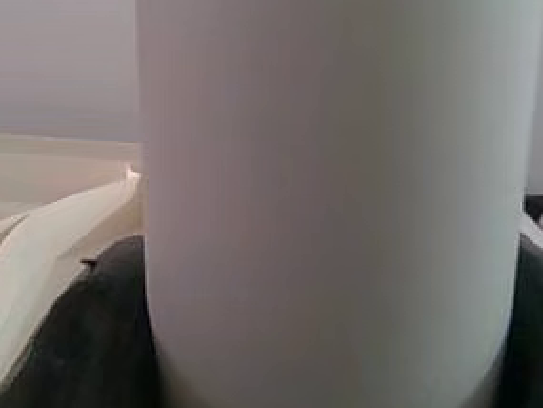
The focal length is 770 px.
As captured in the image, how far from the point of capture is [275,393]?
0.203ft

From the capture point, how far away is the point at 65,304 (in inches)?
2.72

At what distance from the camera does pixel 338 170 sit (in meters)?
0.057

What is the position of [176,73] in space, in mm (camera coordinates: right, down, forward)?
(-8, -10, 60)

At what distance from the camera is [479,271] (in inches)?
2.46

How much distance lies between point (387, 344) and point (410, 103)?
19mm

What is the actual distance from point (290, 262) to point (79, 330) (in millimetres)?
20

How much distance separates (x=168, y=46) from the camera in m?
0.061

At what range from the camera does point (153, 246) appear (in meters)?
0.067

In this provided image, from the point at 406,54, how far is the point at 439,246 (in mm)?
15

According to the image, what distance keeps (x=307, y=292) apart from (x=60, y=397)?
0.021 m

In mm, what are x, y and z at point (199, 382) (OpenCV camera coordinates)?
(-6, 15, 65)

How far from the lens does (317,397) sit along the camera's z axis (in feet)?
0.201

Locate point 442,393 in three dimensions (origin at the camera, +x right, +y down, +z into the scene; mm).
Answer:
(14, 15, 63)

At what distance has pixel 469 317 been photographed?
63mm

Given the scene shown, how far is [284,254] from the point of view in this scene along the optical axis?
59 millimetres
